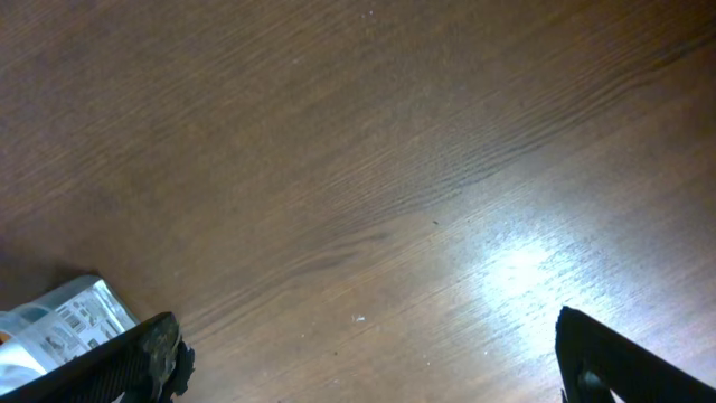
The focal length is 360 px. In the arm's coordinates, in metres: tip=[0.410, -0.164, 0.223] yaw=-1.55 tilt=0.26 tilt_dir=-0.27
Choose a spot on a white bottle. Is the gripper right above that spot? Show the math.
White bottle: at (60, 325)
Going straight down, the gripper lands at: (336, 192)
Gap right in the image ≈ -0.197 m
Gap up in the image ≈ -0.082 m
Image right, in the arm's axes = (cos(yaw), sin(yaw)) = (cos(-1.55), sin(-1.55)) = (0.021, -1.000)
Image up, in the arm's axes = (-sin(yaw), cos(yaw)) = (1.000, 0.021)
Move = gap right × image right + gap up × image up = -0.197 × (0.021, -1.000) + (-0.082) × (1.000, 0.021) = (-0.086, 0.195) m
New position = tip + move = (0.410, -0.164) + (-0.086, 0.195) = (0.324, 0.031) m
Length of the move = √((-0.086)² + 0.195²) = 0.213 m
Lined up (within 0.02 m)? 0.213 ≥ 0.02, so no
